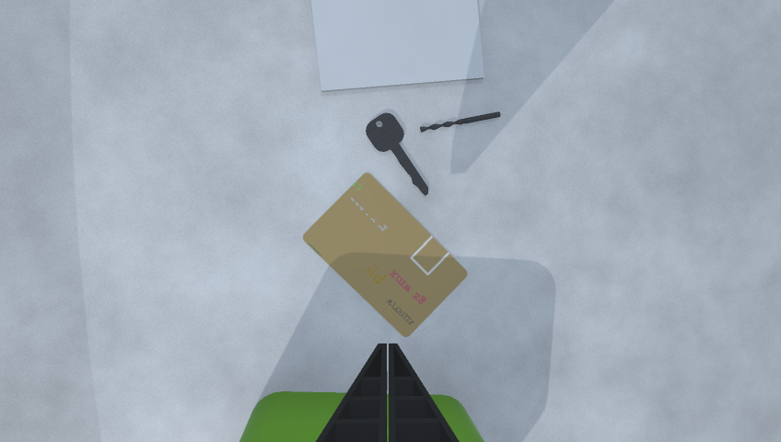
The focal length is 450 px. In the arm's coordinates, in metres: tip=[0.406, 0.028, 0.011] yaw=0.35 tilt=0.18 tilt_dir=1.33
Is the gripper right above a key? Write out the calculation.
Key: pixel (391, 141)
Going straight down, the gripper lands at: (372, 309)
Gap right in the picture ≈ 0.011 m
Gap up in the picture ≈ 0.097 m
Picture right, in the arm's axes = (cos(yaw), sin(yaw)) = (cos(0.35), sin(0.35)) = (0.939, 0.343)
Picture up, in the arm's axes = (-sin(yaw), cos(yaw)) = (-0.343, 0.939)
Move = gap right * picture right + gap up * picture up = 0.011 * (0.939, 0.343) + 0.097 * (-0.343, 0.939) = (-0.023, 0.095) m
New position = tip + move = (0.406, 0.028) + (-0.023, 0.095) = (0.383, 0.123) m
Length of the move = sqrt((-0.023)^2 + 0.095^2) = 0.098 m
Lined up (within 0.02 m)? 0.098 >= 0.02, so no
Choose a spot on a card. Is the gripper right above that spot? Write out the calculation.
Card: pixel (385, 254)
Going straight down, the gripper lands at: (372, 309)
Gap right in the picture ≈ 0.008 m
Gap up in the picture ≈ 0.032 m
Picture right, in the arm's axes = (cos(yaw), sin(yaw)) = (cos(0.35), sin(0.35)) = (0.939, 0.343)
Picture up, in the arm's axes = (-sin(yaw), cos(yaw)) = (-0.343, 0.939)
Move = gap right * picture right + gap up * picture up = 0.008 * (0.939, 0.343) + 0.032 * (-0.343, 0.939) = (-0.003, 0.033) m
New position = tip + move = (0.406, 0.028) + (-0.003, 0.033) = (0.403, 0.061) m
Length of the move = sqrt((-0.003)^2 + 0.033^2) = 0.033 m
Lined up (within 0.02 m)? 0.033 >= 0.02, so no
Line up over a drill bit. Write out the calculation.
Drill bit: pixel (462, 121)
Going straight down, the gripper lands at: (372, 309)
Gap right in the picture ≈ 0.053 m
Gap up in the picture ≈ 0.110 m
Picture right, in the arm's axes = (cos(yaw), sin(yaw)) = (cos(0.35), sin(0.35)) = (0.939, 0.343)
Picture up, in the arm's axes = (-sin(yaw), cos(yaw)) = (-0.343, 0.939)
Move = gap right * picture right + gap up * picture up = 0.053 * (0.939, 0.343) + 0.110 * (-0.343, 0.939) = (0.012, 0.121) m
New position = tip + move = (0.406, 0.028) + (0.012, 0.121) = (0.418, 0.149) m
Length of the move = sqrt(0.012^2 + 0.121^2) = 0.122 m
Lined up before the move (within 0.02 m)? 0.122 >= 0.02, so no
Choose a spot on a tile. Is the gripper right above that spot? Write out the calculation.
Tile: pixel (396, 42)
Going straight down, the gripper lands at: (372, 309)
Gap right in the picture ≈ 0.013 m
Gap up in the picture ≈ 0.153 m
Picture right, in the arm's axes = (cos(yaw), sin(yaw)) = (cos(0.35), sin(0.35)) = (0.939, 0.343)
Picture up, in the arm's axes = (-sin(yaw), cos(yaw)) = (-0.343, 0.939)
Move = gap right * picture right + gap up * picture up = 0.013 * (0.939, 0.343) + 0.153 * (-0.343, 0.939) = (-0.040, 0.148) m
New position = tip + move = (0.406, 0.028) + (-0.040, 0.148) = (0.366, 0.176) m
Length of the move = sqrt((-0.040)^2 + 0.148^2) = 0.153 m
Lined up (within 0.02 m)? 0.153 >= 0.02, so no
